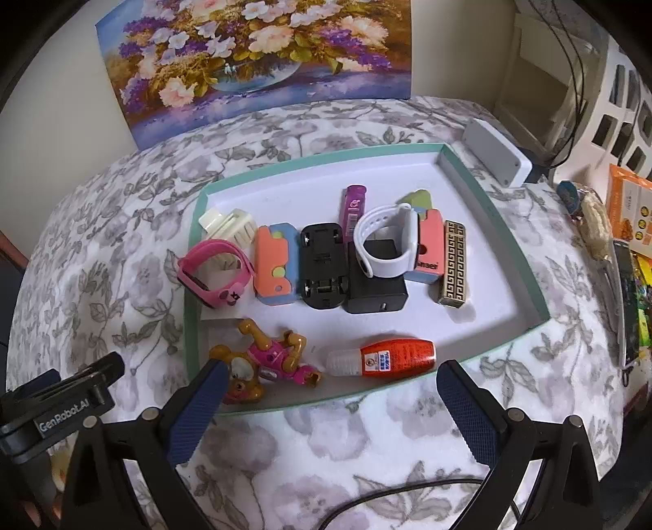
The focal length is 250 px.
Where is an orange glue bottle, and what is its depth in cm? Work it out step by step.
Position in the image: (395, 357)
Edge pixels: (380, 341), (380, 377)
Size in pixels = 377 - 341 = 36 px
True size: about 2.4 cm
Distance from the camera = focal length * true size / size in pixels = 250 * 2.4 / 36 = 16.7 cm
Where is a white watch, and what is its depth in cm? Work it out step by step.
Position in the image: (401, 216)
Edge pixels: (353, 241), (417, 240)
Size in pixels = sqrt((417 - 353)^2 + (241 - 240)^2) = 64 px
True size: about 4.3 cm
Distance from the camera = focal length * true size / size in pixels = 250 * 4.3 / 64 = 16.8 cm
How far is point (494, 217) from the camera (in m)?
0.202
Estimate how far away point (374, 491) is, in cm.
13.6
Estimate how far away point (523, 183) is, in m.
0.256
